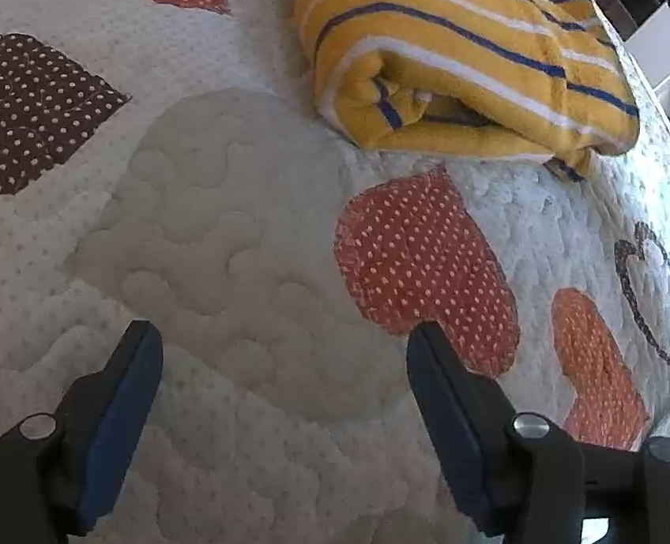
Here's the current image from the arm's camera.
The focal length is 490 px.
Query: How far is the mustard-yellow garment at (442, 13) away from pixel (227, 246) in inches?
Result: around 5.1 inches
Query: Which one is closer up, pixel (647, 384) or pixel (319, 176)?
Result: pixel (319, 176)
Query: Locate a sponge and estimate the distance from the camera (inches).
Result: not in frame
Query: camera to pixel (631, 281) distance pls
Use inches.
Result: around 10.6 inches
